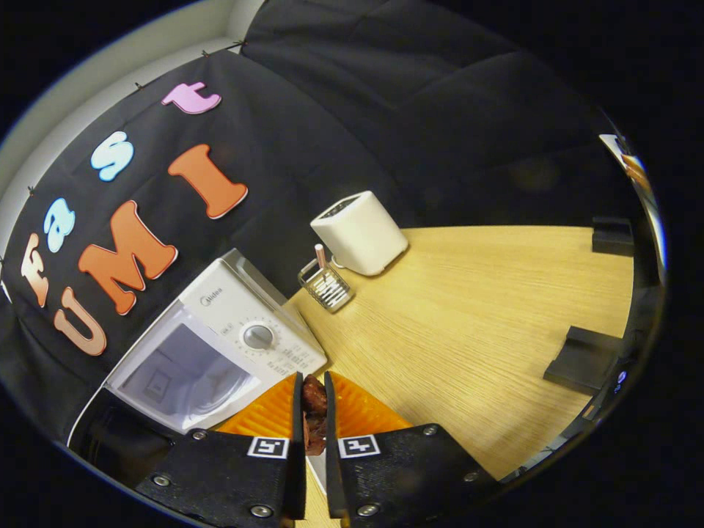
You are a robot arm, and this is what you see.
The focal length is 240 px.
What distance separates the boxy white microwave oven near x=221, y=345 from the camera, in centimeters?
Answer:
27.3 centimeters.
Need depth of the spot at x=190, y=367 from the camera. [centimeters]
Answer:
41.3 centimeters.
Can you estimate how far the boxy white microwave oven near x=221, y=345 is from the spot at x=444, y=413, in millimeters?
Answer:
296 millimeters.
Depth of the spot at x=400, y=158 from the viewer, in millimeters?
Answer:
753 millimeters.
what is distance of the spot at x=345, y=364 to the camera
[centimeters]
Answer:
31.7 centimeters.
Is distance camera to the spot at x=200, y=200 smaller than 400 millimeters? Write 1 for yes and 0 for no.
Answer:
0
